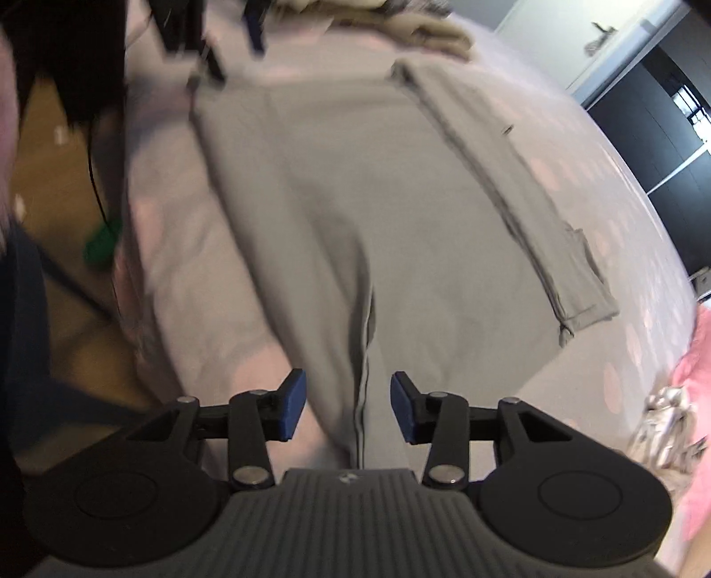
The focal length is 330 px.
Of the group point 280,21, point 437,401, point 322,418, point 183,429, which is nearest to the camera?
point 183,429

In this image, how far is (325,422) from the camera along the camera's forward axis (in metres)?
0.21

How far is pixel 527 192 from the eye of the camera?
0.41 meters

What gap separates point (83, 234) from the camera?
2.082ft

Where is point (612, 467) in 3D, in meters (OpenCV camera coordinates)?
(0.056, 0.036, 0.047)

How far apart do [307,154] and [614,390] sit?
0.48m

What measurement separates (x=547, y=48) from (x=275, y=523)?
2962 millimetres

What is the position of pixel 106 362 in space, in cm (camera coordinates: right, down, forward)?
(-50.8, 13.3, 55.3)

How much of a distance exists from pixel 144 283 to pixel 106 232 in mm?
585

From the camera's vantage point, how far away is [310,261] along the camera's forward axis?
9.59 inches

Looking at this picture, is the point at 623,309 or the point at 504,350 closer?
the point at 504,350

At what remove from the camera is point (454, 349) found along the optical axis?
0.853 ft

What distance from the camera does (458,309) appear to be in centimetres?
27.7

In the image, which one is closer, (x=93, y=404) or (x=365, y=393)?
(x=365, y=393)

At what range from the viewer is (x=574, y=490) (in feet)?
0.15

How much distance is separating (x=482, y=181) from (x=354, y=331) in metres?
0.27

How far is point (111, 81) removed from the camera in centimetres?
25.0

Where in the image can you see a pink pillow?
(693, 400)
